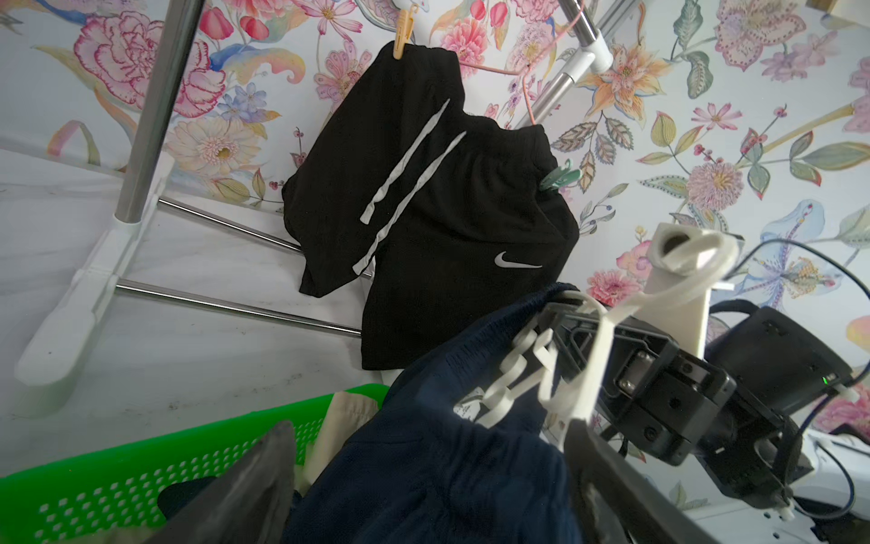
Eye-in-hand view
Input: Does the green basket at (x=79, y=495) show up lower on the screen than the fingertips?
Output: yes
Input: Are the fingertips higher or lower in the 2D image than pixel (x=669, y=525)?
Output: higher
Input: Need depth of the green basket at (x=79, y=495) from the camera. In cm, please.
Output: 19.0
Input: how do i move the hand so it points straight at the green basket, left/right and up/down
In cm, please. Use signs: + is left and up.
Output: (21.9, -11.8)
